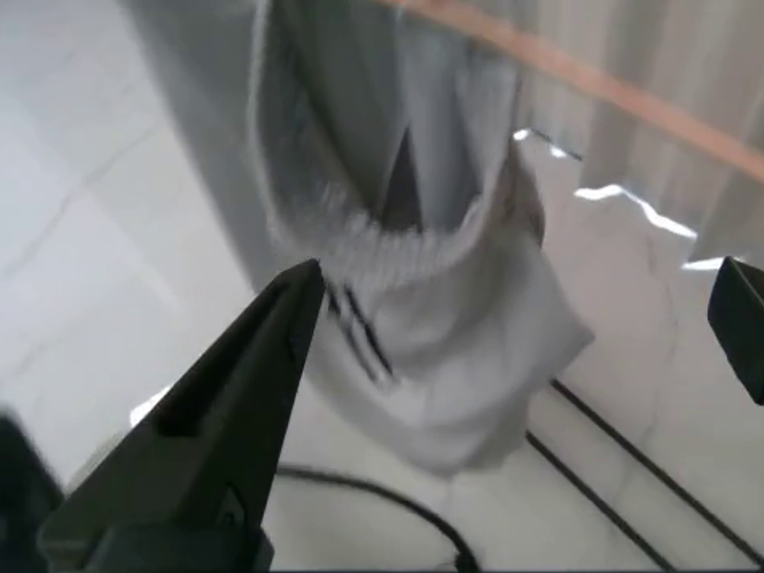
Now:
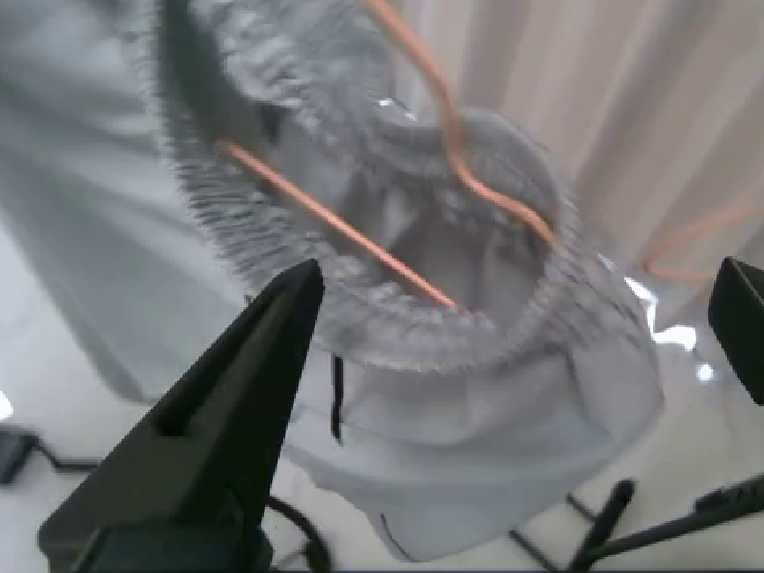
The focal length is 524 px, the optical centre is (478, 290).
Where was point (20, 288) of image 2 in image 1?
[228, 310]
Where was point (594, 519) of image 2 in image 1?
[759, 560]
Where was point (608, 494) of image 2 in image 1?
out of view
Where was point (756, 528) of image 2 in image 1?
out of view
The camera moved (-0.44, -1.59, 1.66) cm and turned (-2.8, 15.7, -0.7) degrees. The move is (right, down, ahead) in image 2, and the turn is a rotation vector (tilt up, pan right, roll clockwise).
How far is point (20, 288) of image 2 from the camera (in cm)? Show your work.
Match in image 1: (228, 310)
Lens distortion: too large to triangulate
Depth ~ 111.7 cm
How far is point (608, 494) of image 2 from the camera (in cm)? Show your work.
Match in image 1: out of view, so can't triangulate
Depth ~ 117.3 cm
